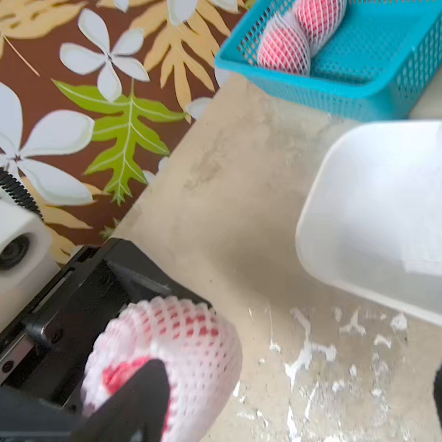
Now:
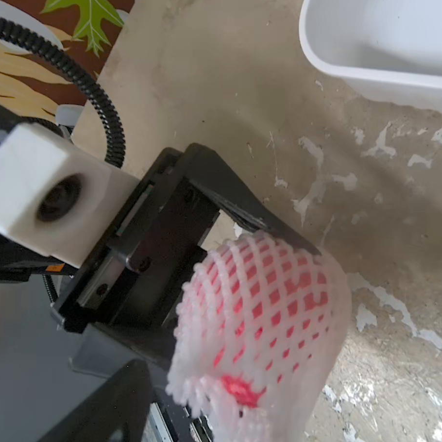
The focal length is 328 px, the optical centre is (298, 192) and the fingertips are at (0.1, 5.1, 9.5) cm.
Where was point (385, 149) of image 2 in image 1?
[357, 328]
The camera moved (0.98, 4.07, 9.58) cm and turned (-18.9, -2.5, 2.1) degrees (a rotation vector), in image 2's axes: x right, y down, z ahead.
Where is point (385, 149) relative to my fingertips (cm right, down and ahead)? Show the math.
Same point in image 1: (357, 328)
Lens distortion: small, but non-square pixels can throw off triangulation
Estimated depth: about 24.2 cm
Right of the camera: about 6.5 cm
Down from the camera: about -2.9 cm
From the fingertips = (right, down, depth) - fingertips = (6.5, -2.9, 24.2) - (0.1, 5.1, 9.5) = (6.4, -8.0, 14.7) cm
Would the fingertips close on that exact spot? no
